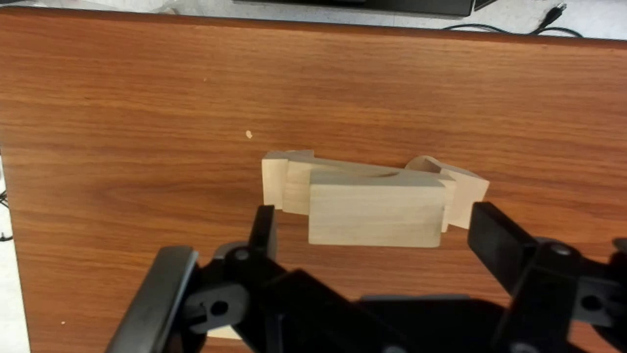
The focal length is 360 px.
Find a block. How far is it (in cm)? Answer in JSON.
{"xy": [375, 211], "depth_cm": 19.5}
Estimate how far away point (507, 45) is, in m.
0.259
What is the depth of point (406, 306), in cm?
9.3
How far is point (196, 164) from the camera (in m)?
0.295
